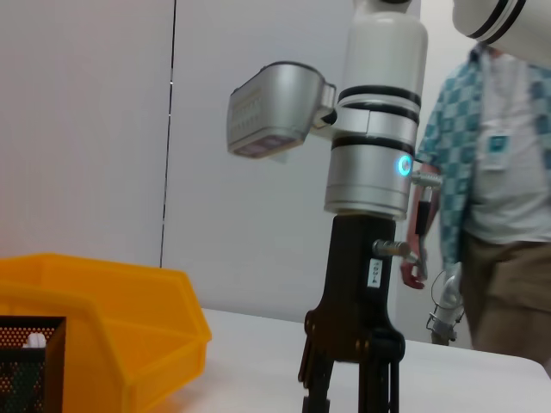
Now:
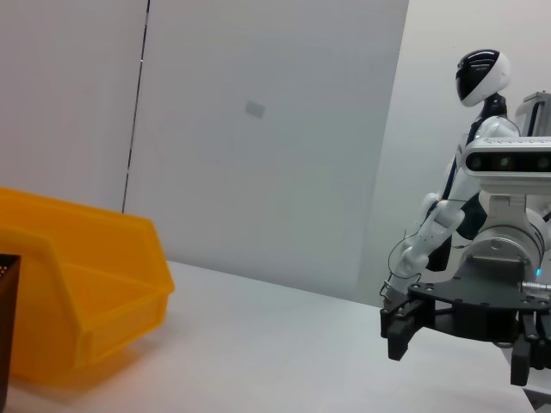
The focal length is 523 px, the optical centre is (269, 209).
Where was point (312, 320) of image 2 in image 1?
hidden
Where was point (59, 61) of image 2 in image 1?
[93, 130]
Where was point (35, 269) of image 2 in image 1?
[80, 328]
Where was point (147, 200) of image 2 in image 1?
[183, 251]
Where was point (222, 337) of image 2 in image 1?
[262, 382]
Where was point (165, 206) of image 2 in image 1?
[200, 256]
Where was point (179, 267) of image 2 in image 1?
[215, 314]
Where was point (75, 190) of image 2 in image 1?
[114, 248]
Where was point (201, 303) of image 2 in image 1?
[241, 349]
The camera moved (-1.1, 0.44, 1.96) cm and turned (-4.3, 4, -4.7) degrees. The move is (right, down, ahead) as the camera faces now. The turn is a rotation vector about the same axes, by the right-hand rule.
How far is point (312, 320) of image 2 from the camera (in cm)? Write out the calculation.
Match in image 1: hidden, so can't triangulate
Depth ≈ 66.9 cm
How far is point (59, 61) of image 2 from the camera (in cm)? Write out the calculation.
Match in image 1: (93, 130)
Lens distortion: small
Without the rotation = (93, 130) rotated by (4.3, -4, 4.7) degrees = (57, 70)
Parallax in y = 70 − 61 = 9 px, too small to triangulate
Depth ≈ 66.1 cm
